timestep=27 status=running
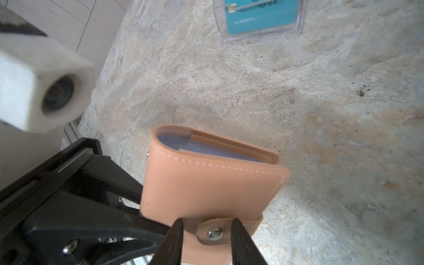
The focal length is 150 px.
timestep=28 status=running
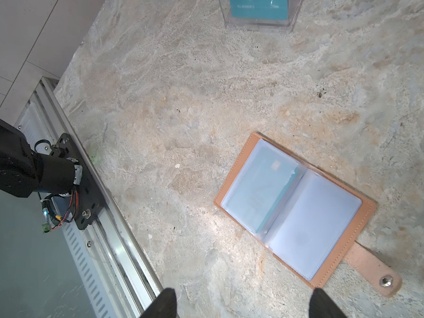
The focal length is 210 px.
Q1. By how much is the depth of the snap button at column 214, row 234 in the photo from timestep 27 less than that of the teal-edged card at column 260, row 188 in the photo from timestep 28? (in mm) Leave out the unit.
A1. 162

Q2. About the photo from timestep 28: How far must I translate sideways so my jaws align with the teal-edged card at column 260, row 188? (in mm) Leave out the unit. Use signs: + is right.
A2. 30

